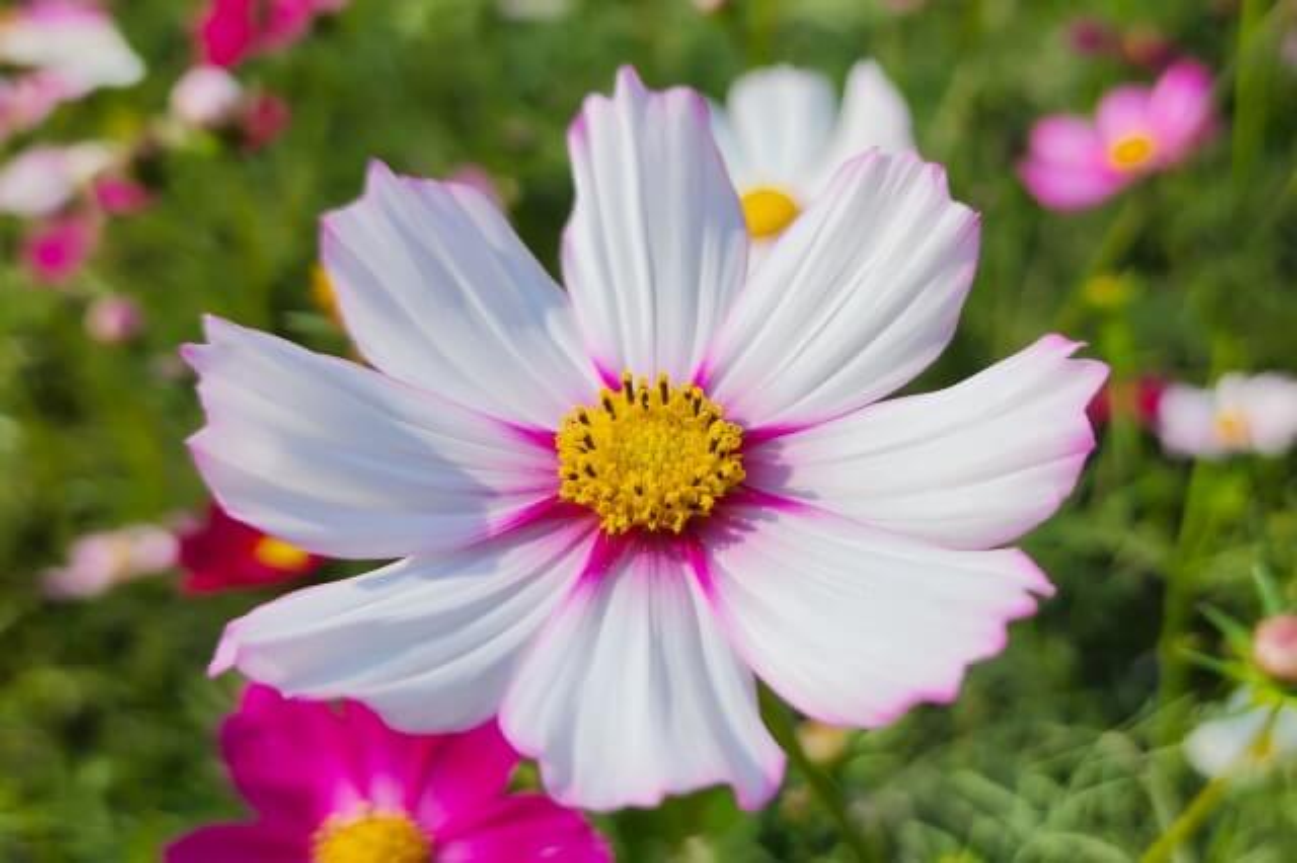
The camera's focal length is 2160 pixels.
- the yellow disc floret near (649, 456) distance to camera (cm): 19
- the cosmos flower near (641, 466)–the white petal near (416, 629) distance (cm): 3
- depth reading for the white petal near (416, 629) (cm): 17
